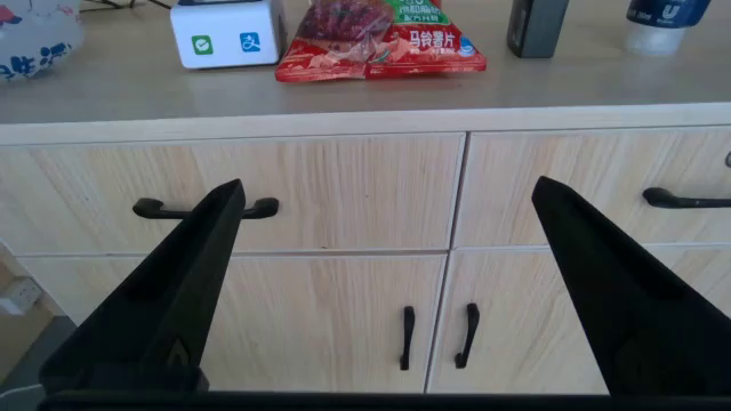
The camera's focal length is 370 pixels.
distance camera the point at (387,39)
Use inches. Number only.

11.7

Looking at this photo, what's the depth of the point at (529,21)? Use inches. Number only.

13.8

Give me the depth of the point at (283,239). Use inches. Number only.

14.9

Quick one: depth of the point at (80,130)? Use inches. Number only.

11.6

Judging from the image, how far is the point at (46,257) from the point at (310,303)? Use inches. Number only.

11.1

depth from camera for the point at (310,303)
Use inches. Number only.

17.9

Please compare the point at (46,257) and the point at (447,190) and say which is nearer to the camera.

point at (447,190)

